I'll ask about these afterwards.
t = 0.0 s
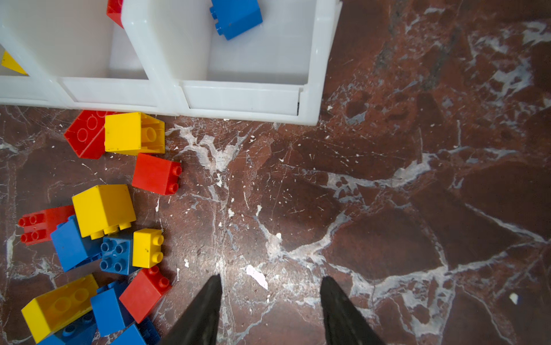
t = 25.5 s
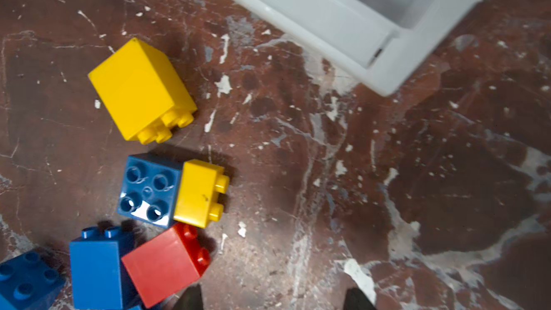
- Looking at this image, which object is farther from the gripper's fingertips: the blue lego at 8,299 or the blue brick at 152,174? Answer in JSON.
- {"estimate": "blue lego"}
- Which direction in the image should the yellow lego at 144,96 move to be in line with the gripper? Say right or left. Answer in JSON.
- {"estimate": "right"}
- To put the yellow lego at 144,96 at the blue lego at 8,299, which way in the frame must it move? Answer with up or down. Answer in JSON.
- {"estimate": "down"}
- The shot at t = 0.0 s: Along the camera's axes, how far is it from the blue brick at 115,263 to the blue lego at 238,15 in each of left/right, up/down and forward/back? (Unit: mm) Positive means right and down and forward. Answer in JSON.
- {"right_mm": 120, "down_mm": -213, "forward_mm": -11}
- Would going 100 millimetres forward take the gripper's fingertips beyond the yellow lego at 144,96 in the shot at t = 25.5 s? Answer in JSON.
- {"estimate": true}
